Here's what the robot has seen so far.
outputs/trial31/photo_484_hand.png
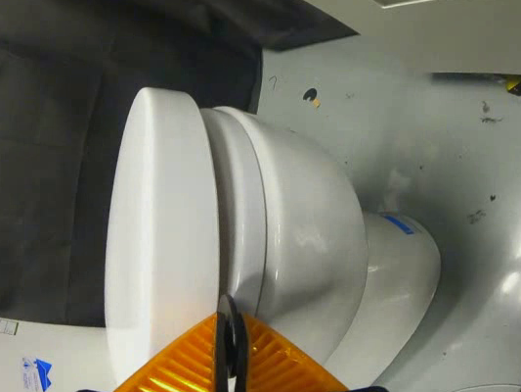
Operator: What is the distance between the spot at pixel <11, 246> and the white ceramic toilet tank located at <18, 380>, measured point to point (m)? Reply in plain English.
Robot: They're about 0.744m apart.
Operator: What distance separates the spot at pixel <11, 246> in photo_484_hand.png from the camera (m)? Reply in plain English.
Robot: It's roughly 0.819m from the lens.
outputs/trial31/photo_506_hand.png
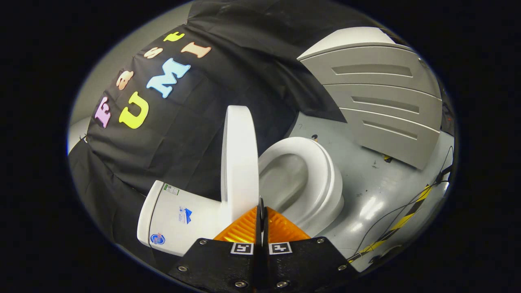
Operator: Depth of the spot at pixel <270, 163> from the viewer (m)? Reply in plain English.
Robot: Depth: 0.433m.
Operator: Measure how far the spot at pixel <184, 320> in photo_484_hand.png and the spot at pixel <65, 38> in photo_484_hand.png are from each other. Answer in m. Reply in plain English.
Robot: The distance is about 1.102m.
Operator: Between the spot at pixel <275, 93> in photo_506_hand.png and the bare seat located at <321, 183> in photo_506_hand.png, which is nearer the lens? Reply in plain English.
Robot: The bare seat located at <321, 183> in photo_506_hand.png is in front.
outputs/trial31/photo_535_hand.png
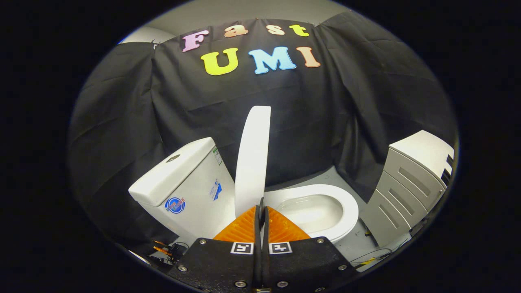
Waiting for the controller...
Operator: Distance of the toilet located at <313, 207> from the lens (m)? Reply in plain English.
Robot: I'd estimate 0.493m.
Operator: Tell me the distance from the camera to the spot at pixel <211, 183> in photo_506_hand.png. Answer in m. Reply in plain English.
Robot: It's 1.032m away.
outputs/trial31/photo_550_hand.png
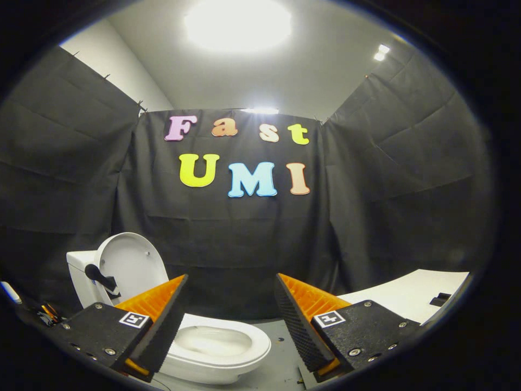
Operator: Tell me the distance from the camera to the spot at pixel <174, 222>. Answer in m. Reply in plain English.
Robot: Somewhere near 1.125m.
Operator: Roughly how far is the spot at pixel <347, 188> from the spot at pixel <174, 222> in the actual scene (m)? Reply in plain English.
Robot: My estimate is 1.258m.
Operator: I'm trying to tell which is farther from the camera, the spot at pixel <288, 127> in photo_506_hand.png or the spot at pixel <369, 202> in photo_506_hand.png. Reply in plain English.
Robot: The spot at pixel <288, 127> in photo_506_hand.png is further away.
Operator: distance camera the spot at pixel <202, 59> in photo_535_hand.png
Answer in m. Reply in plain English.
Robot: Close to 0.778m.
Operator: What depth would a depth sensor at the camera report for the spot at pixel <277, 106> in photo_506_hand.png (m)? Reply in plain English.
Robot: Roughly 1.096m from the viewpoint.
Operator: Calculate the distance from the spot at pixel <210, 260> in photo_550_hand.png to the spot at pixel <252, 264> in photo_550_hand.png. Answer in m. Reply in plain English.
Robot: Approximately 0.289m.
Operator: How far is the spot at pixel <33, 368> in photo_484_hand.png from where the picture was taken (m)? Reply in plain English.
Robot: 0.312m.
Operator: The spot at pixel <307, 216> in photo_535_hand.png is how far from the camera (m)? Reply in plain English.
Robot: 0.490m.
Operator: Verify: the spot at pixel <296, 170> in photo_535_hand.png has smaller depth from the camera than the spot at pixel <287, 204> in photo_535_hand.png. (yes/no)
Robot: No.
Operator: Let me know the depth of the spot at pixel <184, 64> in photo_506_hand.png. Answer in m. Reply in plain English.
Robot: I'd say 0.726m.
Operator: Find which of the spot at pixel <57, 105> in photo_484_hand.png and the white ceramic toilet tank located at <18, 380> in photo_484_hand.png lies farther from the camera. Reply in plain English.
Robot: That's the spot at pixel <57, 105> in photo_484_hand.png.
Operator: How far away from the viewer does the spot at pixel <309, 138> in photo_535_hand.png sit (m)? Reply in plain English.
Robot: Maybe 1.121m.
